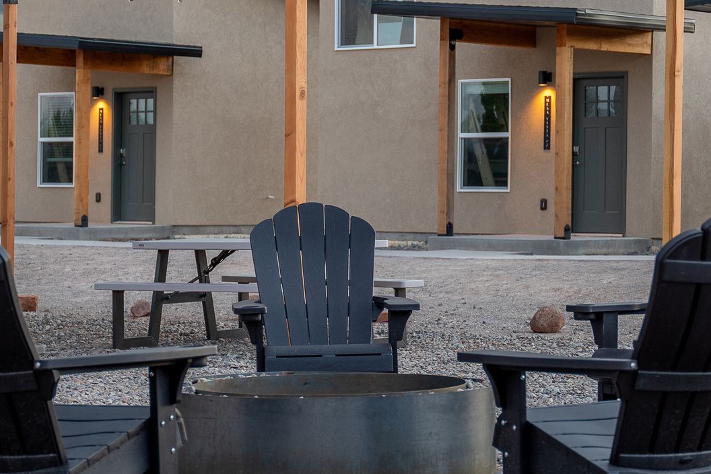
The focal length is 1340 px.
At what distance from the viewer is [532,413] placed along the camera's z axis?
144 inches

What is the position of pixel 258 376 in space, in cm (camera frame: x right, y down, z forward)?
(-34, 48, 465)

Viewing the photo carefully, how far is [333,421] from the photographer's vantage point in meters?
4.03

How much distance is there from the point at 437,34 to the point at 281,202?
4.83 m

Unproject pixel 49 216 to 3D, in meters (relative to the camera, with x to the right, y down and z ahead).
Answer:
(-4.34, -0.29, 18.99)

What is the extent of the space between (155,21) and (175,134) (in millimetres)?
1571

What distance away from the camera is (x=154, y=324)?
26.4ft

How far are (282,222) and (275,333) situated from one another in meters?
0.57

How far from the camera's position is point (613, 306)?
4965mm

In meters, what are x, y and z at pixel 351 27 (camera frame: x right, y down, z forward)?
(-0.05, -2.58, 16.44)

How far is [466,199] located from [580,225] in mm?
1344

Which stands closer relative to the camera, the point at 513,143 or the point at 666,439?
the point at 666,439

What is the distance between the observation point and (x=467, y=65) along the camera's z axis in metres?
15.5

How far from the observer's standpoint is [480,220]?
1547cm

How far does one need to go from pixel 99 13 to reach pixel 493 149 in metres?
6.41

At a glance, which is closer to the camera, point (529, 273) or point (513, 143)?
point (529, 273)

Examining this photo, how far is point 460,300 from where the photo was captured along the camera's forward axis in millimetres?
10784

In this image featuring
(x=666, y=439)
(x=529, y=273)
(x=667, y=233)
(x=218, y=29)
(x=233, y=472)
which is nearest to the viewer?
(x=666, y=439)

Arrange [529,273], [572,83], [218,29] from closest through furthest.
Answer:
[529,273], [572,83], [218,29]

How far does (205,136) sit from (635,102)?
251 inches

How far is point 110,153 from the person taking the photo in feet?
61.6

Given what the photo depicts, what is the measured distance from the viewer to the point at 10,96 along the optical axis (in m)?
11.1

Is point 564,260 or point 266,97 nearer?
point 564,260
